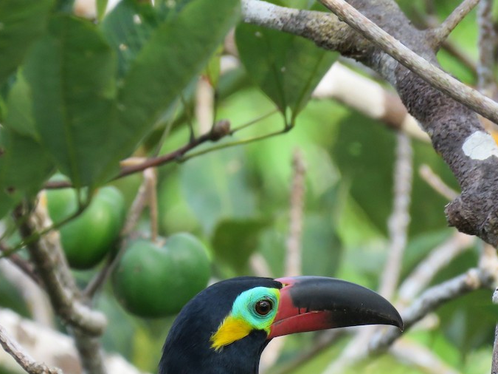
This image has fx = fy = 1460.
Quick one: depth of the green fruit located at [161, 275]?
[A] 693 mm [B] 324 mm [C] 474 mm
A
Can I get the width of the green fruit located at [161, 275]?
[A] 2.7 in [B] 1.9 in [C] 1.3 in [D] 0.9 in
B
